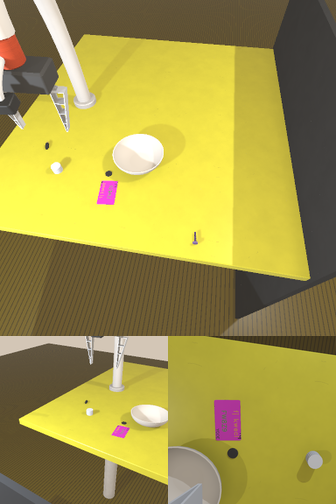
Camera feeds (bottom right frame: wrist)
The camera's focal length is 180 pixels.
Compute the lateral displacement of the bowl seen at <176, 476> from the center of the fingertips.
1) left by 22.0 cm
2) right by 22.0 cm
1
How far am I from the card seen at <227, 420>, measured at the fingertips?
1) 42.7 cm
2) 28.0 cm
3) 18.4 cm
2
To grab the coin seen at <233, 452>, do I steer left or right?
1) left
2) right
1
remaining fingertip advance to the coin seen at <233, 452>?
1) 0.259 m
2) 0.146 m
1
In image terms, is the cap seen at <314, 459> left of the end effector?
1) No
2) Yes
1
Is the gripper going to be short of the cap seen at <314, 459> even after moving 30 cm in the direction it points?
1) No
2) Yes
1
